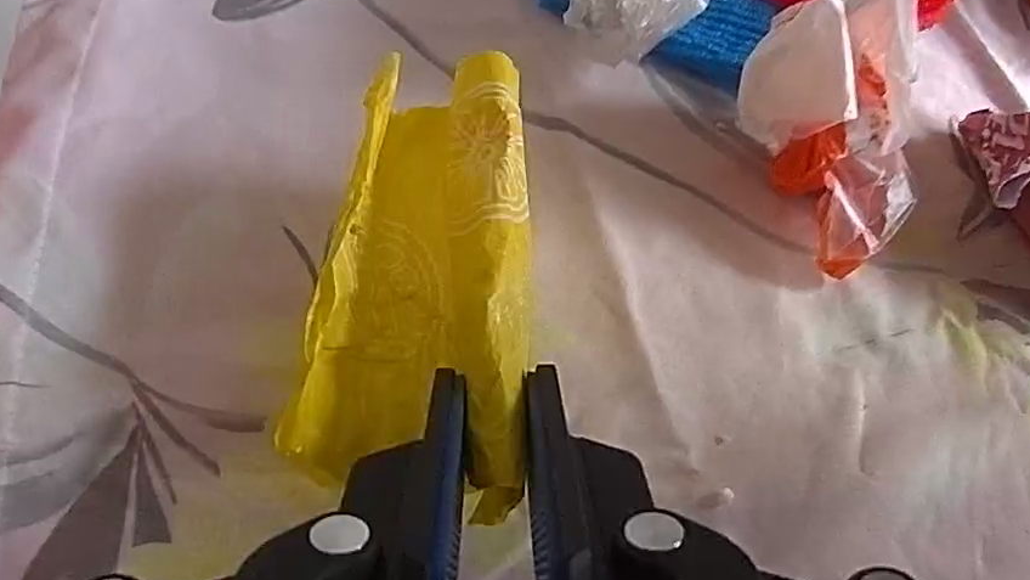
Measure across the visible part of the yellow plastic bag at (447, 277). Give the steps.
Actual span ≈ 3.8 cm
Endpoints: (327, 249), (532, 298)
Apparent span = sqrt((532 - 327)^2 + (298 - 249)^2) = 211 px
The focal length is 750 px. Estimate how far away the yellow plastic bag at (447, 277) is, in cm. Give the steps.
Depth = focal length * actual span / apparent span = 750 * 3.8 / 211 = 13.5 cm
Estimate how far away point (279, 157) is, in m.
0.193
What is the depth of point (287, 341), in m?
0.159
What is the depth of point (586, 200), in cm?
19.5
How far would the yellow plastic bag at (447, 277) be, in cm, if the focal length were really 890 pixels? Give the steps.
Depth = focal length * actual span / apparent span = 890 * 3.8 / 211 = 16.0 cm
